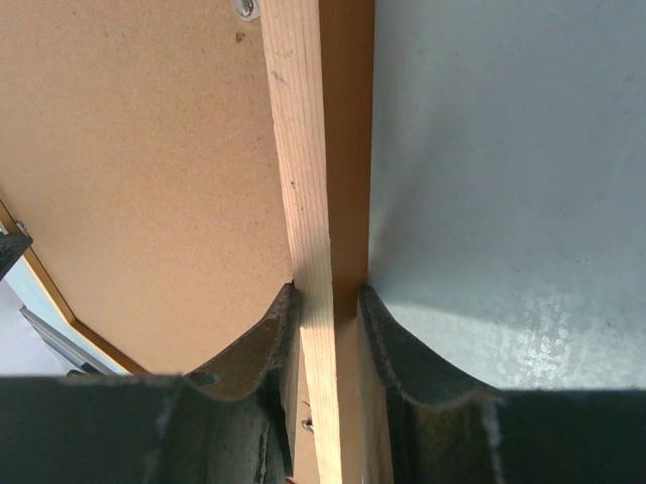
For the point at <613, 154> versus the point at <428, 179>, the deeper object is the point at <428, 179>.
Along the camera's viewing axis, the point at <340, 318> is 14 centimetres out.
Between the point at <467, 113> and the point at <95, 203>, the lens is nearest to the point at <467, 113>.
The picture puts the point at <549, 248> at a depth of 10 centimetres.
